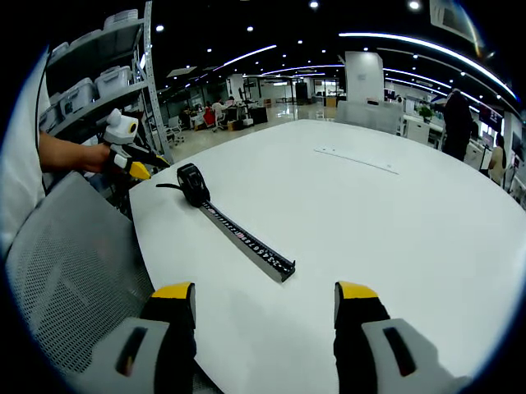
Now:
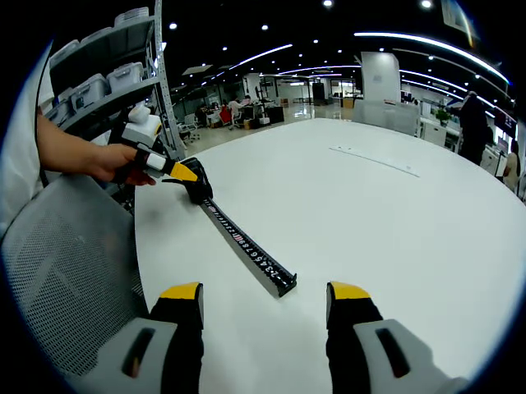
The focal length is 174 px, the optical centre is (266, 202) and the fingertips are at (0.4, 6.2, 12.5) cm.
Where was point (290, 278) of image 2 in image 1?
[290, 265]
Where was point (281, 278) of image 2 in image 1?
[282, 266]
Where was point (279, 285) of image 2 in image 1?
[281, 271]
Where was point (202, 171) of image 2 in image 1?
[200, 175]
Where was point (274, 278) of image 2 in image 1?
[276, 266]
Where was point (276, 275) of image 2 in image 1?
[277, 264]
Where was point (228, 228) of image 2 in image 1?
[229, 227]
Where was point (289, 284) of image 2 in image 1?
[290, 270]
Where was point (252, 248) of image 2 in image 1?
[254, 243]
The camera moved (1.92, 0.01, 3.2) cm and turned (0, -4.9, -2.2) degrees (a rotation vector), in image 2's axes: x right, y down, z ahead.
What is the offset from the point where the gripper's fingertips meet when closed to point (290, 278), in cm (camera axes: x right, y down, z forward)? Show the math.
Same point in image 1: (290, 265)
Lens distortion: too large to triangulate
Estimated depth: about 16.6 cm
Right of the camera: about 2.5 cm
Down from the camera: about 7.9 cm
From the fingertips = (right, down, depth) - fingertips = (2.5, 7.9, 16.6) - (0.4, 6.2, 12.5) = (2.1, 1.7, 4.1) cm
Between the fingers? no
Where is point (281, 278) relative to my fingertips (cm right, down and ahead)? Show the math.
Same point in image 1: (282, 266)
Lens distortion: small
Without the rotation = (282, 266) rotated by (0, 4.9, 2.2) degrees = (295, 268)
Parallax in x = 295 - 281 = 14 px
Pixels from centre = 295 - 266 = 29 px
Depth = (focal length * move right - pixels from centre * move ahead) / parallax = (174 * 1.92 - 29 * 3.2) / 14 = (334.08 - 92.8) / 14 = 241.28 / 14 = 17.2 cm
Right of the camera: about 1.6 cm
Down from the camera: about 8.1 cm
From the fingertips = (right, down, depth) - fingertips = (1.6, 8.1, 17.2) - (0.4, 6.2, 12.5) = (1.2, 1.9, 4.7) cm
Between the fingers? no
